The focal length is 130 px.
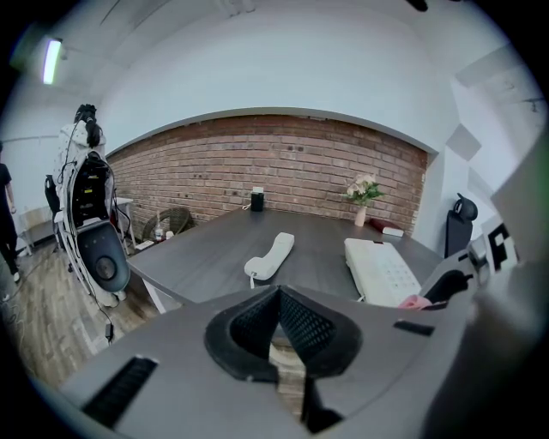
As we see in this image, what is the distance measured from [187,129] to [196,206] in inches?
28.05

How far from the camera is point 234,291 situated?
0.701 feet

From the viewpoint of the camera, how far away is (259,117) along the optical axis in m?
0.785

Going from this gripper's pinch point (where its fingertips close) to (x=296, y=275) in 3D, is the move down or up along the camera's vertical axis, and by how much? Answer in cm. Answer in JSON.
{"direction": "down", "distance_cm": 7.4}

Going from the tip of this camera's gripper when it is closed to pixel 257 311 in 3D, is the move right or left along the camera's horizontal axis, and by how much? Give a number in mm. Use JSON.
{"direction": "left", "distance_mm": 21}

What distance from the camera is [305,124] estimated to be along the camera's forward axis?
756 millimetres

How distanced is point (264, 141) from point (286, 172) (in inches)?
10.78

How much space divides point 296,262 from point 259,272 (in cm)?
14.0

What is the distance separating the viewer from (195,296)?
18.5 centimetres

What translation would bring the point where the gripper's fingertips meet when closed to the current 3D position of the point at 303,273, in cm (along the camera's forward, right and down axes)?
(17.7, 5.4, 7.3)

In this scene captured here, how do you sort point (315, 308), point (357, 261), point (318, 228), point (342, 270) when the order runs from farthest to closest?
point (318, 228), point (342, 270), point (357, 261), point (315, 308)

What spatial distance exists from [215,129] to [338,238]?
1.156 metres

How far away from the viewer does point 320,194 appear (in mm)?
864

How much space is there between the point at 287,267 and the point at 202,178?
3.439ft

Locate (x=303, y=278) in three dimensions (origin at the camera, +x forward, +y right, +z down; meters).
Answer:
(0.272, 0.059, 0.131)

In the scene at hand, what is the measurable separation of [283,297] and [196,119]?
1257mm

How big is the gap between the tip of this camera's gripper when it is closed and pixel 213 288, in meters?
0.180

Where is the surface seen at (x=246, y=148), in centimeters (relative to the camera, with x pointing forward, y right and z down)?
(86.2, -22.1, -52.5)

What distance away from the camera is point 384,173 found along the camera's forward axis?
74.3 cm

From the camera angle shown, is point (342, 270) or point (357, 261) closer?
point (357, 261)

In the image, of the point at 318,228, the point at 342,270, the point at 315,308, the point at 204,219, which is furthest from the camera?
the point at 204,219

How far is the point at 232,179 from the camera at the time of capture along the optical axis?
0.936m

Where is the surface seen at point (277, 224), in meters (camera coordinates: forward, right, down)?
(0.626, 0.004, 0.020)

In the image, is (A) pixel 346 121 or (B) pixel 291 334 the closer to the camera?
(B) pixel 291 334

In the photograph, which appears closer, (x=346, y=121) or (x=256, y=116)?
(x=346, y=121)

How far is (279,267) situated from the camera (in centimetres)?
30.5

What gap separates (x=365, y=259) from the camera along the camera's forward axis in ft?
0.866
